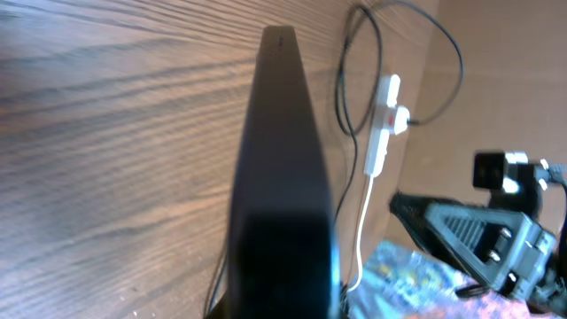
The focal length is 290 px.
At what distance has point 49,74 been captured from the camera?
14.3 cm

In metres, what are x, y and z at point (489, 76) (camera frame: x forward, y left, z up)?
(0.788, -0.567, 0.230)

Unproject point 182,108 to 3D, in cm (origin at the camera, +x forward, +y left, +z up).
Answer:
(21.1, 7.4, 3.8)

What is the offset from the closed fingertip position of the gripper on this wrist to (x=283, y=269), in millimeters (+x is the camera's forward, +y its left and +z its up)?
(-48, -1, 16)

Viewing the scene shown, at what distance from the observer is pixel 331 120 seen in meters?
0.43

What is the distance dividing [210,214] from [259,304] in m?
0.23

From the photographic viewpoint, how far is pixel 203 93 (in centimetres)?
22.3

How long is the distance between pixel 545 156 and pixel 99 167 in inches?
38.87

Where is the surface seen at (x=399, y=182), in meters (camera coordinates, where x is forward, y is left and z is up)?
(0.963, -0.385, -0.077)

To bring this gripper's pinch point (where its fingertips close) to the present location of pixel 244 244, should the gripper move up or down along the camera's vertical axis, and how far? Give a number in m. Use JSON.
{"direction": "up", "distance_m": 0.020}

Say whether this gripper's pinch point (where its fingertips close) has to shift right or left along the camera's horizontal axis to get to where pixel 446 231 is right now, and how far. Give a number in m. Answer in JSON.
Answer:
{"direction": "right", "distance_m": 0.137}

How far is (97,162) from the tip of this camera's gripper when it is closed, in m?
0.14

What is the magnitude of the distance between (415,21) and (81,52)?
708 mm

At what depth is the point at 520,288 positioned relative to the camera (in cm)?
23.3

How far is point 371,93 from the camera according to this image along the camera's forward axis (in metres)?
0.54

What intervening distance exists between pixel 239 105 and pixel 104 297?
178mm

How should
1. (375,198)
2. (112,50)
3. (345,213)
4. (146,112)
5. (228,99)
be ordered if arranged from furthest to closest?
(375,198), (345,213), (228,99), (146,112), (112,50)

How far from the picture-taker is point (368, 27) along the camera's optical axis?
0.45 meters

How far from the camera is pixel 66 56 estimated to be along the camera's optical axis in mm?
146

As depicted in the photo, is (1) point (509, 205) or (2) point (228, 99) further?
(1) point (509, 205)

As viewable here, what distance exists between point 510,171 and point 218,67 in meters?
0.29

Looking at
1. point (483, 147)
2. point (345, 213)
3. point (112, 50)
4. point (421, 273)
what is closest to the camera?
point (112, 50)

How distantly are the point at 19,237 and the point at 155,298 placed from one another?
0.12 m

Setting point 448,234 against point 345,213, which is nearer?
point 448,234

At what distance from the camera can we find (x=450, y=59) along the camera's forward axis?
2.720ft

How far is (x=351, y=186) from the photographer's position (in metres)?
0.57

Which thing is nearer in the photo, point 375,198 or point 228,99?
point 228,99
